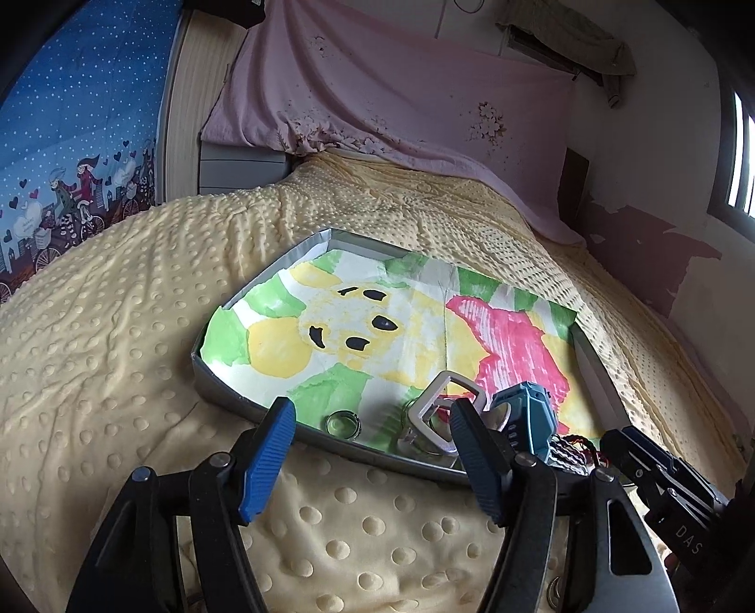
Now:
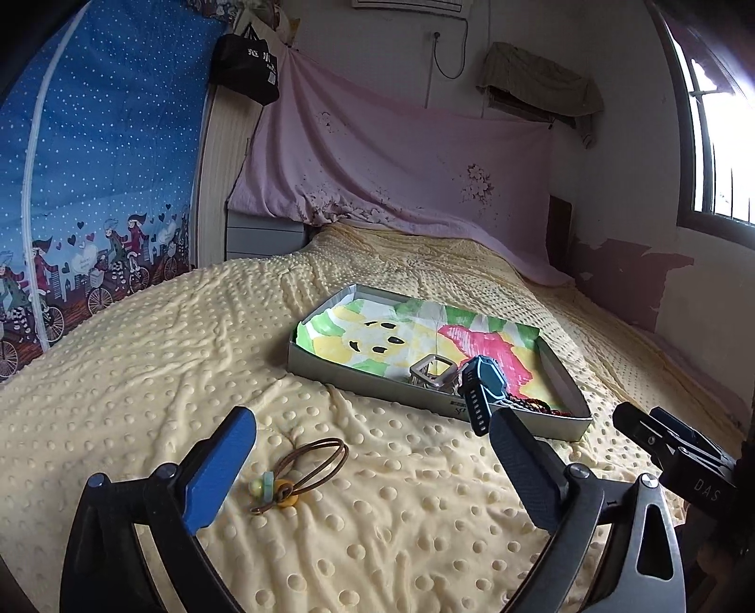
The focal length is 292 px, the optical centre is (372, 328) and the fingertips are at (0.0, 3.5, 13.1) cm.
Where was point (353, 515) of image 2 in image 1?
out of view
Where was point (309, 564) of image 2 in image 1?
out of view
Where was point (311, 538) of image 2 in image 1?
out of view
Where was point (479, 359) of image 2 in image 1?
[525, 392]
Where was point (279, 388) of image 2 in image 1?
[178, 441]
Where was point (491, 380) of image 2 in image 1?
[539, 430]
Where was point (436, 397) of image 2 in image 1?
[448, 474]
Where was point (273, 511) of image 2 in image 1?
out of view
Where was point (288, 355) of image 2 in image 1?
[193, 373]
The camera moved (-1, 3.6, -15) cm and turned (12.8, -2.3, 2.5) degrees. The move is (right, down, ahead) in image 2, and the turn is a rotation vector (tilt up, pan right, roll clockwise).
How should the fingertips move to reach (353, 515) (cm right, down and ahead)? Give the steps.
In image 1: out of view, so can't triangulate
Estimated depth ≈ 14.9 cm
Right of the camera ≈ -1.2 cm
Down from the camera ≈ 11.2 cm
Offset = (right, down, depth) − fingertips = (-1.2, 11.2, 14.9) − (0.0, 3.5, 13.1) = (-1.2, 7.7, 1.8) cm
Is that point where the fingertips would close? no
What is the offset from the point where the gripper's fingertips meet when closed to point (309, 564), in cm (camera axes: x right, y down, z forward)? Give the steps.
In image 1: out of view, so can't triangulate
Estimated depth ≈ 11.4 cm
Right of the camera ≈ -3.4 cm
Down from the camera ≈ 12.5 cm
Offset = (right, down, depth) − fingertips = (-3.4, 12.5, 11.4) − (0.0, 3.5, 13.1) = (-3.4, 9.0, -1.7) cm
Is that point where the fingertips would close? no
